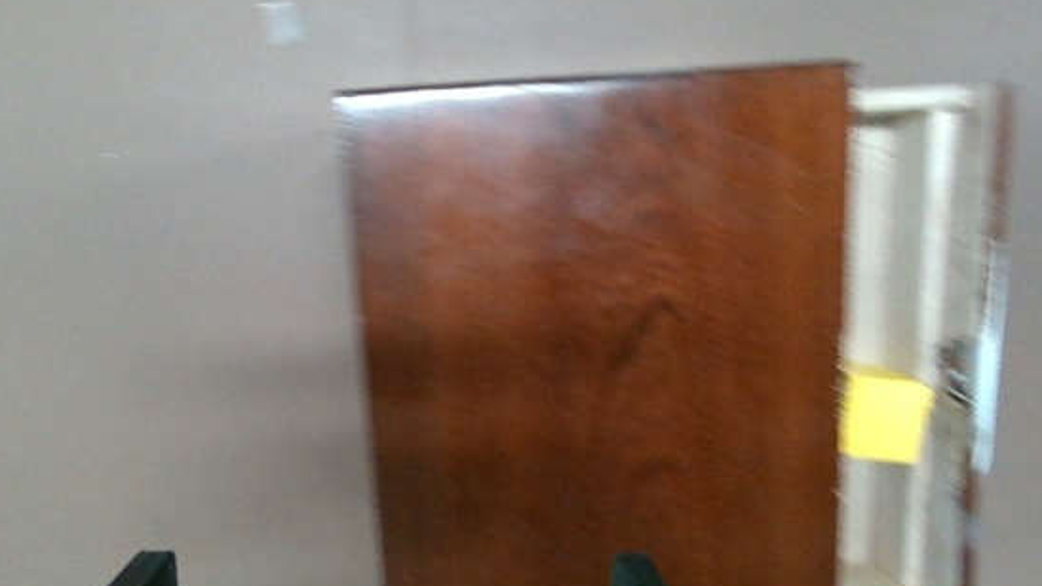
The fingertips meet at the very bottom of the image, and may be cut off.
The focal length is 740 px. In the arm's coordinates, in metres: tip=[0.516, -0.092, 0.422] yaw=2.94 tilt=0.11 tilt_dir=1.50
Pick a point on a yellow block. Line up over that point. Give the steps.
Yellow block: at (887, 408)
Going straight down, the gripper lands at: (412, 339)
Offset right in the picture: about 0.282 m
Offset up in the picture: about -0.060 m
Picture right, in the arm's axes = (cos(yaw), sin(yaw)) = (cos(2.94), sin(2.94)) = (-0.980, 0.200)
Picture up, in the arm's axes = (-sin(yaw), cos(yaw)) = (-0.200, -0.980)
Move = offset right * picture right + offset up * picture up = 0.282 * (-0.980, 0.200) + (-0.060) * (-0.200, -0.980) = (-0.264, 0.115) m
New position = tip + move = (0.516, -0.092) + (-0.264, 0.115) = (0.252, 0.023) m
Length of the move = sqrt((-0.264)^2 + 0.115^2) = 0.288 m
Lined up before the move (within 0.02 m)? 0.288 >= 0.02, so no
